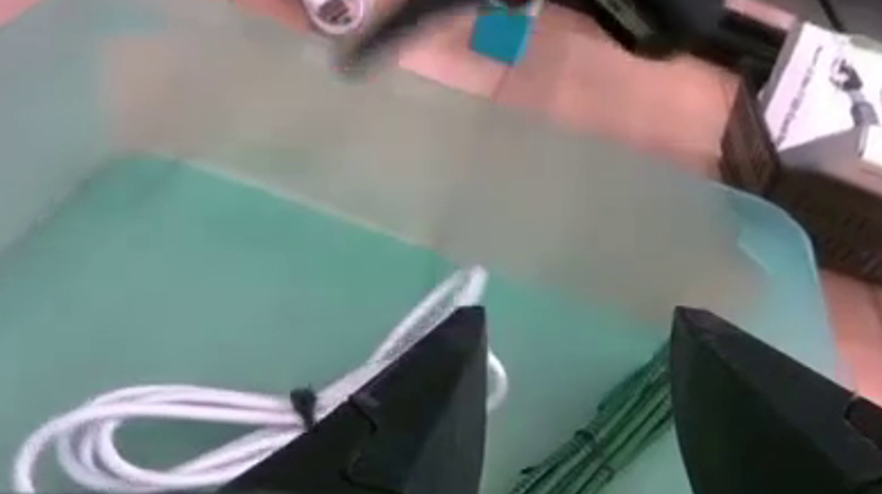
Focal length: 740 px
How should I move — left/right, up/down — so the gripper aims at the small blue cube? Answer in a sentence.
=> Before approaching the small blue cube, the arm must first move 2.1 cm left and 0.9 cm up.
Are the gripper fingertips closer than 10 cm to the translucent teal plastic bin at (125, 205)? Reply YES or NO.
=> NO
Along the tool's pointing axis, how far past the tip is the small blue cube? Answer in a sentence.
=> The remaining forward travel before the fingers are even with the small blue cube is 33.3 cm.
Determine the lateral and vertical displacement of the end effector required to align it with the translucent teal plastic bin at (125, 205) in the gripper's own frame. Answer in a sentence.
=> To center the translucent teal plastic bin at (125, 205) on the tool axis, the gripper moves 14.9 cm left and 3.1 cm down.
